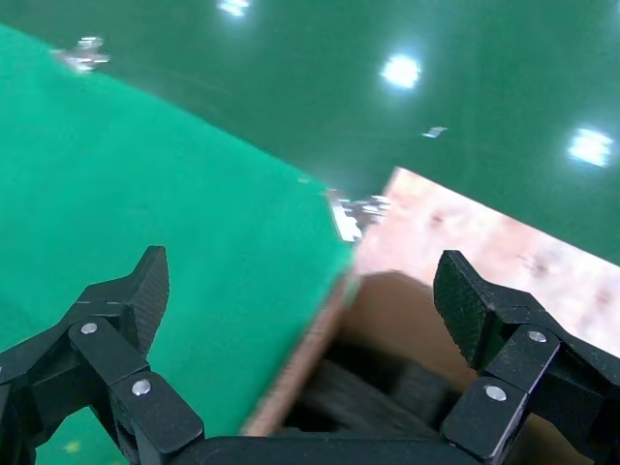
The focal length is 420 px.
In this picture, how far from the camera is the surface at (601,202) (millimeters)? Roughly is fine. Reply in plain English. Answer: Approximately 506 mm.
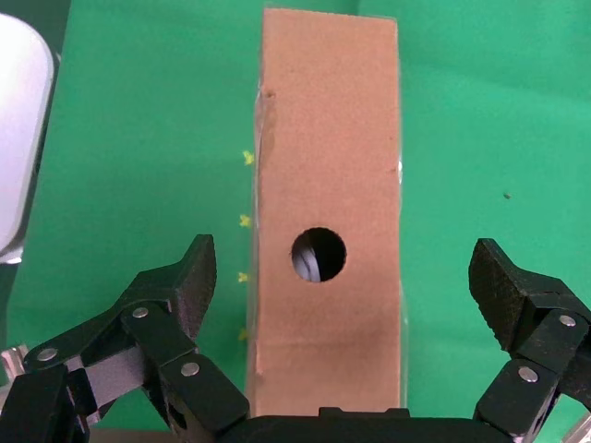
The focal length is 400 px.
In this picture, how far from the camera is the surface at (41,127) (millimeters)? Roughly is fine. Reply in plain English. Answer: Approximately 373 mm.
